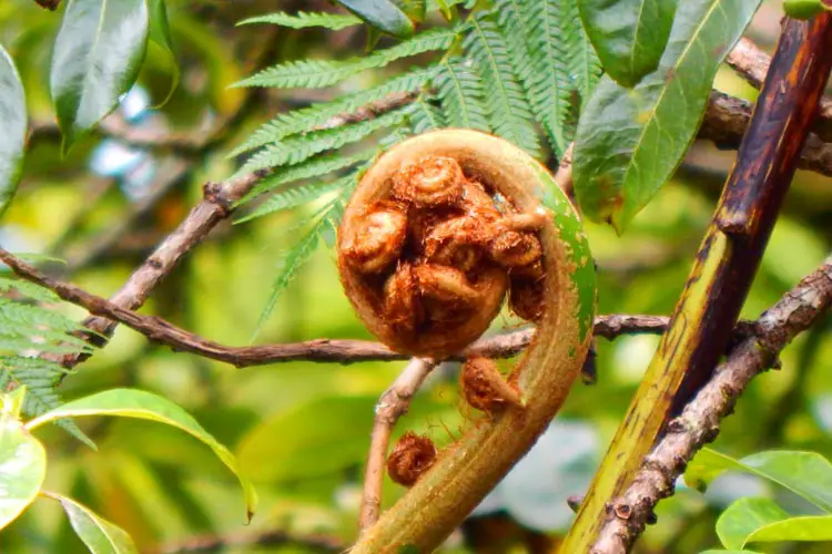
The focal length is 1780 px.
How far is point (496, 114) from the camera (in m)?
0.539
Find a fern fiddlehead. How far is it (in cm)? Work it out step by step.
Pixel: (452, 332)
Endpoints: (432, 549), (485, 136)
Span in pixels = √((485 − 432)² + (549 − 136)²) = 416 px
Physical span ≈ 10.4 cm
Depth = focal length × physical span ÷ span in pixels = 1780 × 10.4 ÷ 416 = 44.5 cm
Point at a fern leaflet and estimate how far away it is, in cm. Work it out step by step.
Pixel: (501, 85)
Endpoints: (475, 17), (536, 156)
Span in pixels = √((536 − 475)² + (156 − 17)²) = 152 px
Physical span ≈ 4.6 cm
Depth = focal length × physical span ÷ span in pixels = 1780 × 4.6 ÷ 152 = 53.9 cm
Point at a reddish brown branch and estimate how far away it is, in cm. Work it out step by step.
Pixel: (384, 431)
Endpoints: (362, 526), (415, 358)
Span in pixels = √((415 − 362)² + (526 − 358)²) = 176 px
Physical span ≈ 5.3 cm
Depth = focal length × physical span ÷ span in pixels = 1780 × 5.3 ÷ 176 = 53.6 cm
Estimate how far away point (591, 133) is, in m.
0.477
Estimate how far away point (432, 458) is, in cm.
46.4
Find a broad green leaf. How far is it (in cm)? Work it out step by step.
Pixel: (152, 413)
Endpoints: (68, 402), (256, 495)
Span in pixels = √((256 − 68)² + (495 − 402)²) = 210 px
Physical span ≈ 5.2 cm
Depth = focal length × physical span ÷ span in pixels = 1780 × 5.2 ÷ 210 = 44.1 cm
